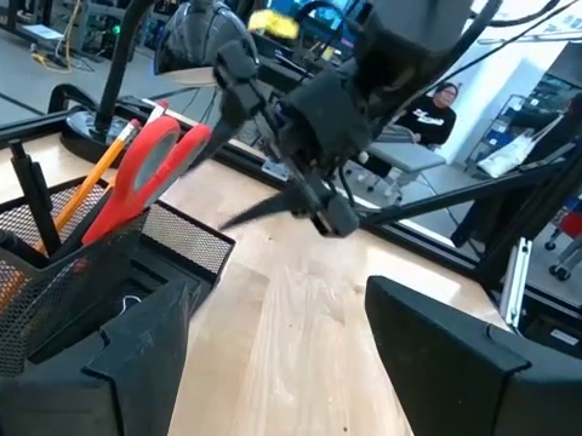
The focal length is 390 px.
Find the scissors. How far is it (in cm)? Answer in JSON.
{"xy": [159, 156], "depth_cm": 21.1}
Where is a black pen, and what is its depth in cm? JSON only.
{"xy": [27, 168], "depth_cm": 21.4}
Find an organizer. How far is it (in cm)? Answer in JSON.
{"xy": [30, 309], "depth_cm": 20.6}
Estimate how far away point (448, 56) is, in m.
0.265
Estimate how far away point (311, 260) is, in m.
0.512
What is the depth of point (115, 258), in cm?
26.9
